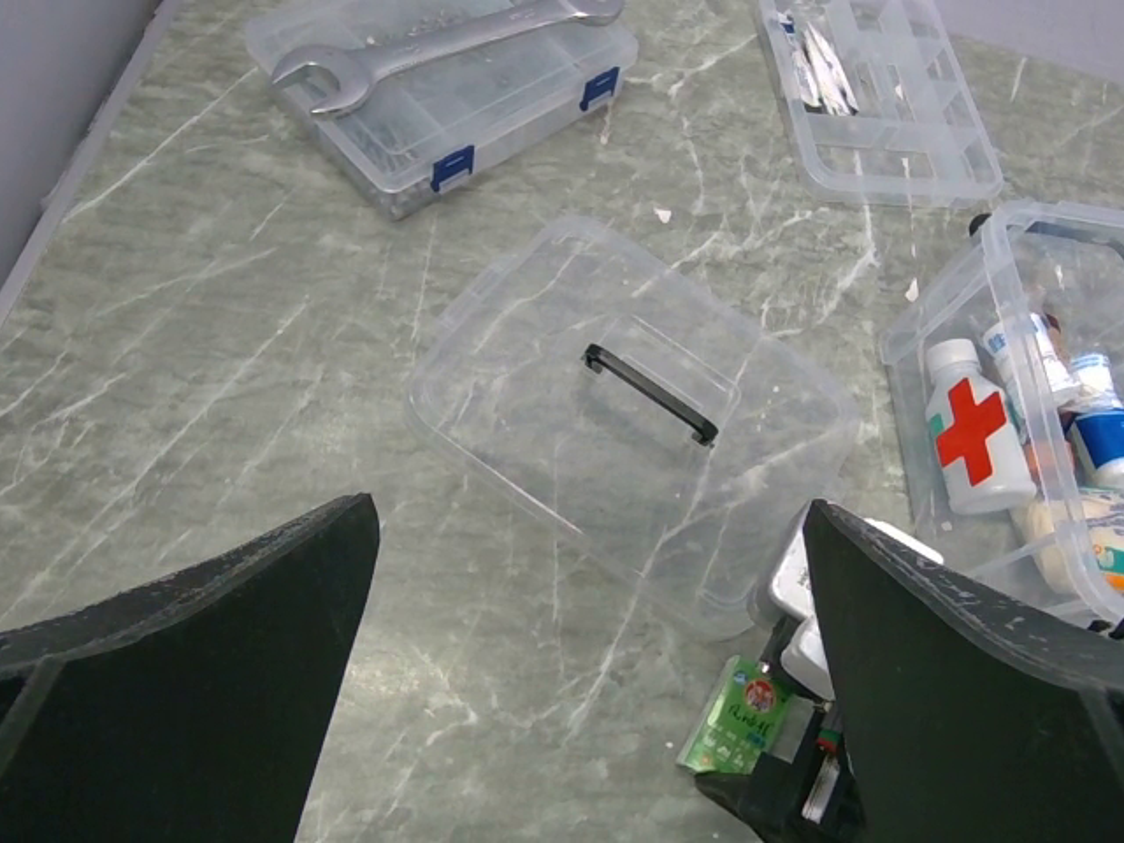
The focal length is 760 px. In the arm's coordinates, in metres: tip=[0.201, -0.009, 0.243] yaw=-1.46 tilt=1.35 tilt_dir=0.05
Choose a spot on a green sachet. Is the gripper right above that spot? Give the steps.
Green sachet: pixel (738, 727)
Where the gripper would land: (487, 678)
Gap right in the picture ≈ 0.115 m
Gap up in the picture ≈ -0.021 m
Picture right, in the arm's axes = (cos(yaw), sin(yaw)) = (cos(-1.46), sin(-1.46)) = (0.111, -0.994)
Picture up, in the arm's axes = (-sin(yaw), cos(yaw)) = (0.994, 0.111)
Move = gap right × picture right + gap up × picture up = 0.115 × (0.111, -0.994) + (-0.021) × (0.994, 0.111) = (-0.008, -0.117) m
Goal = tip + move = (0.201, -0.009) + (-0.008, -0.117) = (0.193, -0.126) m
Distance to move = √((-0.008)² + (-0.117)²) = 0.117 m
Lined up (within 0.02 m)? 0.117 ≥ 0.02, so no
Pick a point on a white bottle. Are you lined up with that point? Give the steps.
White bottle: pixel (975, 438)
Where the gripper would land: (487, 678)
Gap right in the picture ≈ 0.239 m
Gap up in the picture ≈ 0.120 m
Picture right, in the arm's axes = (cos(yaw), sin(yaw)) = (cos(-1.46), sin(-1.46)) = (0.111, -0.994)
Picture up, in the arm's axes = (-sin(yaw), cos(yaw)) = (0.994, 0.111)
Move = gap right × picture right + gap up × picture up = 0.239 × (0.111, -0.994) + 0.120 × (0.994, 0.111) = (0.146, -0.224) m
Goal = tip + move = (0.201, -0.009) + (0.146, -0.224) = (0.347, -0.233) m
Distance to move = √(0.146² + (-0.224)²) = 0.267 m
Lined up (within 0.02 m)? 0.267 ≥ 0.02, so no
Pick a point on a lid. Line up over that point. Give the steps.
Lid: pixel (573, 376)
Where the gripper would land: (487, 678)
Gap right in the picture ≈ 0.034 m
Gap up in the picture ≈ 0.163 m
Picture right, in the arm's axes = (cos(yaw), sin(yaw)) = (cos(-1.46), sin(-1.46)) = (0.111, -0.994)
Picture up, in the arm's axes = (-sin(yaw), cos(yaw)) = (0.994, 0.111)
Move = gap right × picture right + gap up × picture up = 0.034 × (0.111, -0.994) + 0.163 × (0.994, 0.111) = (0.166, -0.016) m
Goal = tip + move = (0.201, -0.009) + (0.166, -0.016) = (0.367, -0.025) m
Distance to move = √(0.166² + (-0.016)²) = 0.167 m
Lined up before moving (within 0.02 m)? 0.167 ≥ 0.02, so no
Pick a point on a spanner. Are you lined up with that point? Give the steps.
Spanner: pixel (366, 65)
Where the gripper would land: (487, 678)
Gap right in the picture ≈ -0.098 m
Gap up in the picture ≈ 0.314 m
Picture right, in the arm's axes = (cos(yaw), sin(yaw)) = (cos(-1.46), sin(-1.46)) = (0.111, -0.994)
Picture up, in the arm's axes = (-sin(yaw), cos(yaw)) = (0.994, 0.111)
Move = gap right × picture right + gap up × picture up = -0.098 × (0.111, -0.994) + 0.314 × (0.994, 0.111) = (0.301, 0.132) m
Goal = tip + move = (0.201, -0.009) + (0.301, 0.132) = (0.502, 0.123) m
Distance to move = √(0.301² + 0.132²) = 0.329 m
Lined up (within 0.02 m)? 0.329 ≥ 0.02, so no
